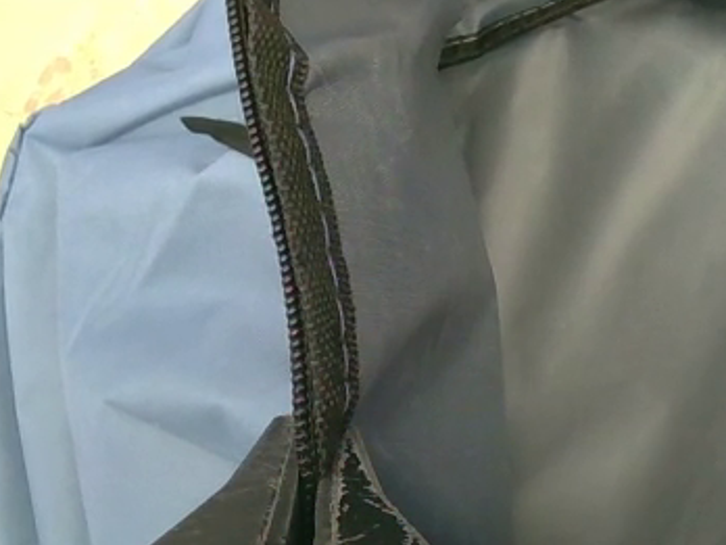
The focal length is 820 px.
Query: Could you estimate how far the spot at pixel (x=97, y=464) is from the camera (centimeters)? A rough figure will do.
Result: around 33 centimeters
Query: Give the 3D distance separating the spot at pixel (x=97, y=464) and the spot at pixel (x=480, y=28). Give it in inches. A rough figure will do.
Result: around 9 inches
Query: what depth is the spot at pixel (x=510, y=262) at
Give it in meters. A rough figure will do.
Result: around 0.30 meters
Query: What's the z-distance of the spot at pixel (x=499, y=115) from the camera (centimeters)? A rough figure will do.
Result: around 31 centimeters
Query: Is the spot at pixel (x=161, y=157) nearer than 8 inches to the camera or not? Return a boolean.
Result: false
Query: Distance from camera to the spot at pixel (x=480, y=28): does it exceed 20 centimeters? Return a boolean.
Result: true
